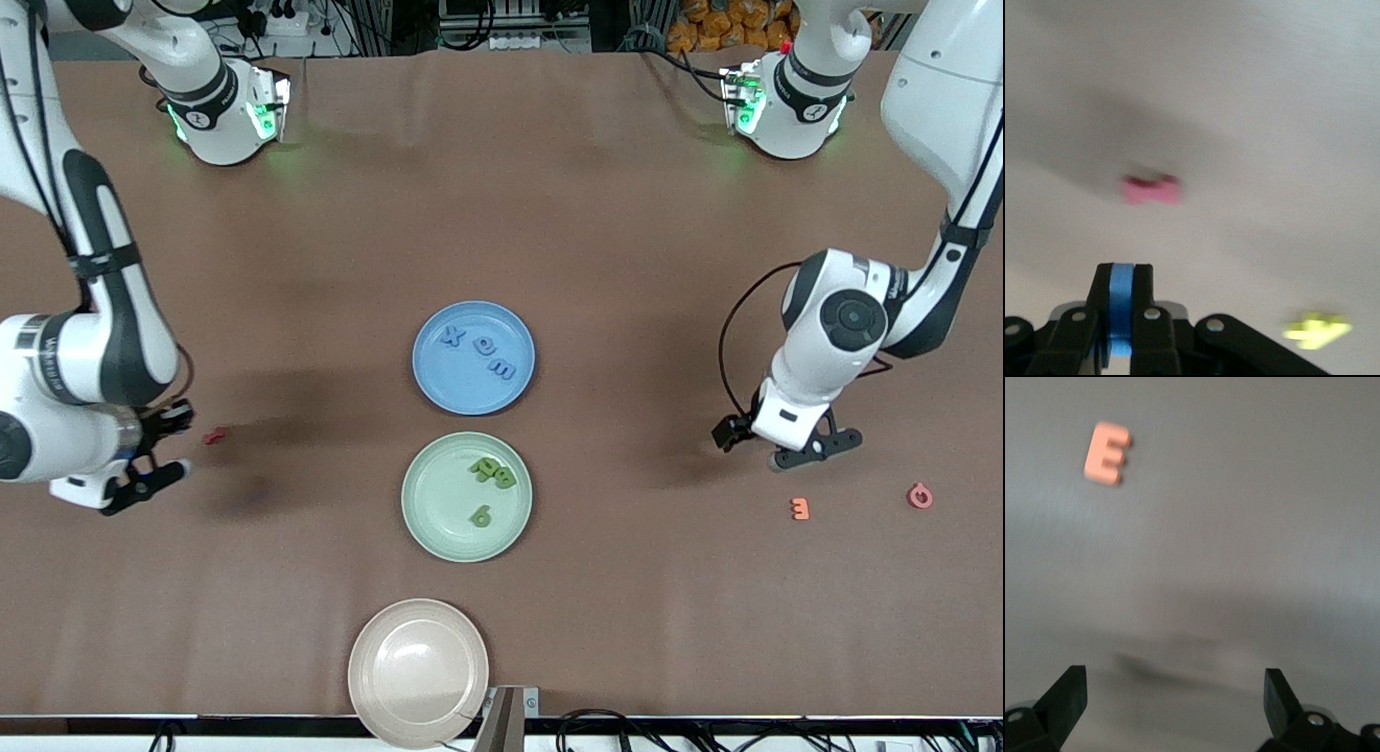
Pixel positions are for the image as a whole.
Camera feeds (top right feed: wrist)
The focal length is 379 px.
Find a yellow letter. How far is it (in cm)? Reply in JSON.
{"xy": [1317, 331], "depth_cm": 25.1}
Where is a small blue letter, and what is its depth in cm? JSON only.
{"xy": [1118, 297], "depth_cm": 13.0}
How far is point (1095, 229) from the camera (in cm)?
24.5
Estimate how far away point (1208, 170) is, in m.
0.22
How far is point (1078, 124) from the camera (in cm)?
21.8
